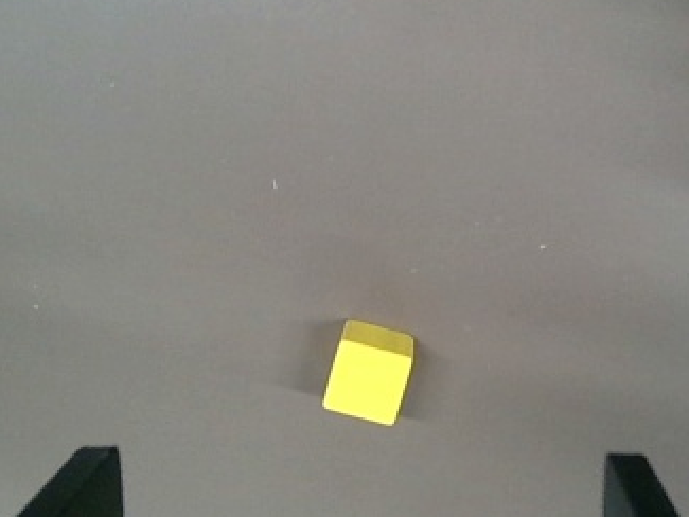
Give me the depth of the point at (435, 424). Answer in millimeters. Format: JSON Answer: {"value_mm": 612}
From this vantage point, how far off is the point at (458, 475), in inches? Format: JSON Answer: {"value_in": 24.4}
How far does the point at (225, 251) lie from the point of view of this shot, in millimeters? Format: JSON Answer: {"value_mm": 596}
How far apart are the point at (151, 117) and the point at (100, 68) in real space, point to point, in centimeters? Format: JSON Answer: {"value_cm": 4.8}
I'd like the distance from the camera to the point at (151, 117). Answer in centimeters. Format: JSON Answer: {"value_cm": 57.8}
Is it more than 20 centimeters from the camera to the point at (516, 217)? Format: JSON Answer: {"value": true}
